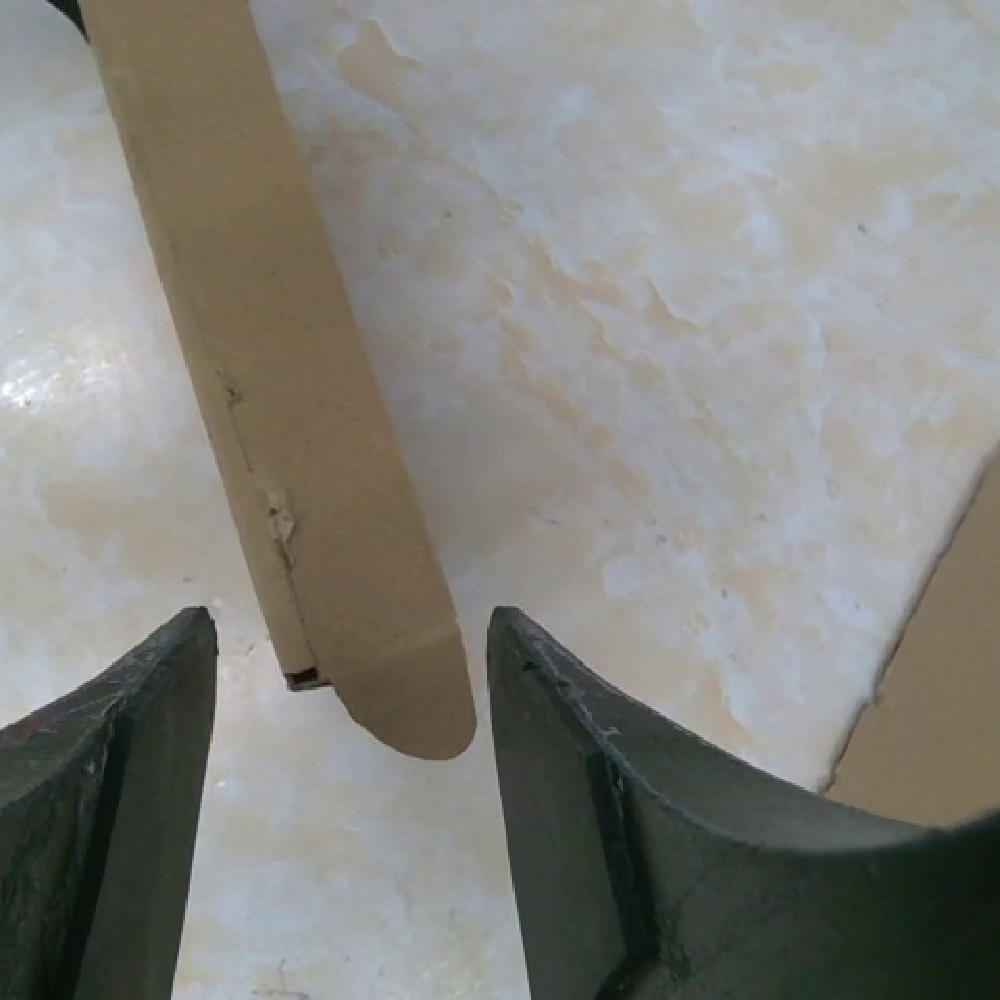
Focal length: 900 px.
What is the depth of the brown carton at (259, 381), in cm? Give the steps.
Actual size ≈ 3.2 cm
Endpoints: (199, 402), (361, 348)
Size in pixels = √((361 − 199)² + (402 − 348)²) = 171 px
Depth = focal length × actual size / size in pixels = 900 × 3.2 / 171 = 16.8 cm
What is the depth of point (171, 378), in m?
0.315
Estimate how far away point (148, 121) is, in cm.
17.0
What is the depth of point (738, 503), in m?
0.321
